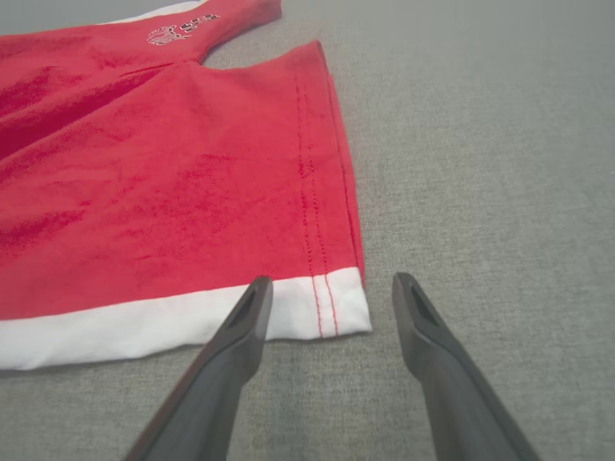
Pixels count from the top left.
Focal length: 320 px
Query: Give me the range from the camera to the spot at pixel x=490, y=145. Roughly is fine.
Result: Roughly 6 in
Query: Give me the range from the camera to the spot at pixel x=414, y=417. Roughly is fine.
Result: Roughly 4 in
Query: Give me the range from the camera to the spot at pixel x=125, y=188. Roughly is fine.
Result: Roughly 6 in
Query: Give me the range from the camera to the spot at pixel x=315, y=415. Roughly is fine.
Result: Roughly 4 in
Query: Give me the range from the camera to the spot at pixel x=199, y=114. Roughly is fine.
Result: Roughly 7 in
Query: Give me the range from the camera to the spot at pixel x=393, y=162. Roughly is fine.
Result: Roughly 6 in
